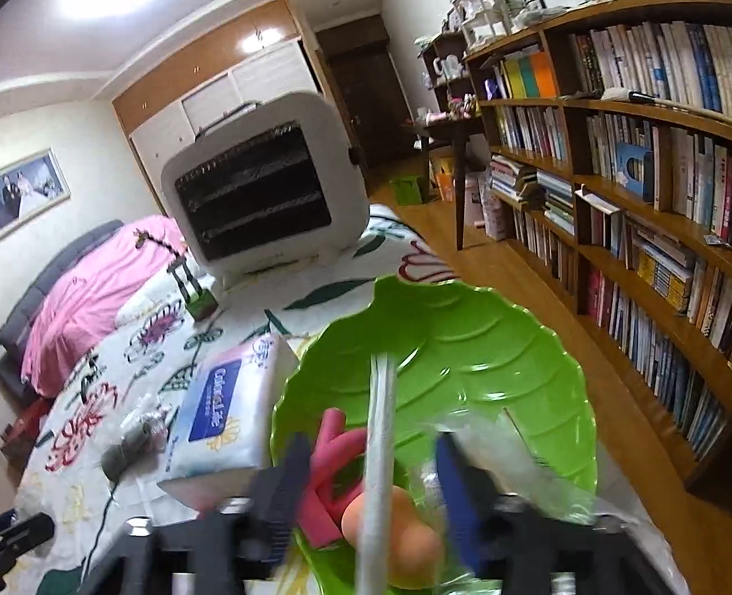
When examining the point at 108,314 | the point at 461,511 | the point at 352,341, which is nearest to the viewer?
the point at 461,511

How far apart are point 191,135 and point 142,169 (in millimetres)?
774

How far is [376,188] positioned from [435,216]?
137.7 centimetres

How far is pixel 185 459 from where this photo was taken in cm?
17.2

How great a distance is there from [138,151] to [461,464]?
14.965 ft

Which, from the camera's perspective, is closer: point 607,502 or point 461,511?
point 461,511

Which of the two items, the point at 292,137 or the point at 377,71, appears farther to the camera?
the point at 377,71

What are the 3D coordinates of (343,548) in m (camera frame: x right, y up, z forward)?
(-0.012, -0.123, 0.135)

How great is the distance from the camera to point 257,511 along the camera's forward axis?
6.7 centimetres

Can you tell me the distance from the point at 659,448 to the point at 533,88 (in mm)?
1334

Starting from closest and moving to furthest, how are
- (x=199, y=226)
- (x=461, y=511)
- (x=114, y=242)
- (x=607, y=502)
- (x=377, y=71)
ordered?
(x=461, y=511) < (x=607, y=502) < (x=199, y=226) < (x=114, y=242) < (x=377, y=71)

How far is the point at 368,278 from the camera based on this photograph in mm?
382

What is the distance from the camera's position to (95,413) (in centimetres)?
36.0

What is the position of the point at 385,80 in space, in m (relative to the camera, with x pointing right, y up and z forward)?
(0.252, 3.264, 4.325)

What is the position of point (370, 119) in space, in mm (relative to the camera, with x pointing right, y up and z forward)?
(51, 2607, 4482)

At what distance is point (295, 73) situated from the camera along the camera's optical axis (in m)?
2.974

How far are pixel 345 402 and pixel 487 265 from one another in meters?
1.635

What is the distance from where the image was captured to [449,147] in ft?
8.117

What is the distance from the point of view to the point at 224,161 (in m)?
0.427

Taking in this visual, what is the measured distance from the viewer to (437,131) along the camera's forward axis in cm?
166.8

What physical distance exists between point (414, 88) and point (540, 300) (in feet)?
12.386

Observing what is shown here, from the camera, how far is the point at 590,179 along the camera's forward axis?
32.43 inches
